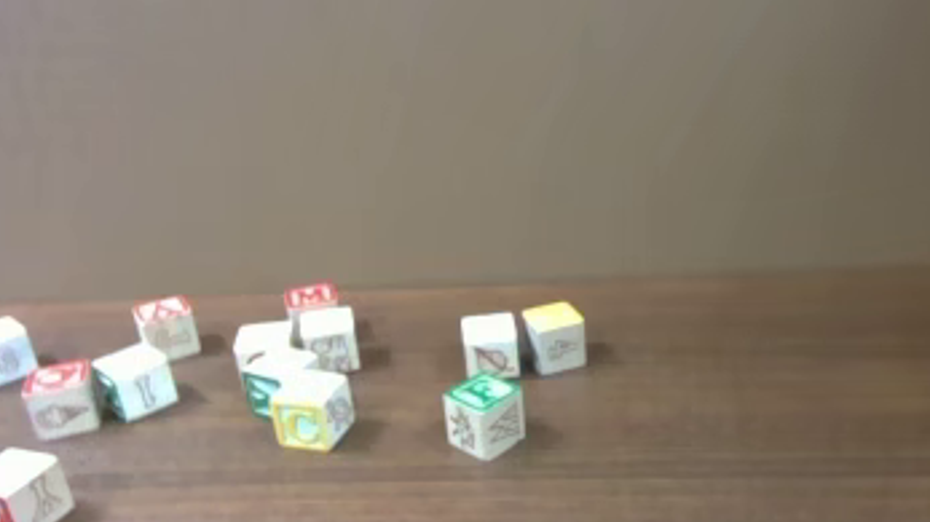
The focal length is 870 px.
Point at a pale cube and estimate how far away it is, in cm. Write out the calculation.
Location: (132, 373)
Opposite edges: (123, 348), (149, 413)
Apparent size = √((149 − 123)² + (413 − 348)²) = 70 px
True size ≈ 3.9 cm
Distance = focal length × true size / apparent size = 870 × 3.9 / 70 = 48.5 cm
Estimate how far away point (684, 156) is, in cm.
60.5
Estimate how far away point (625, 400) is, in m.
0.488
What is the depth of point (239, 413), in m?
0.486
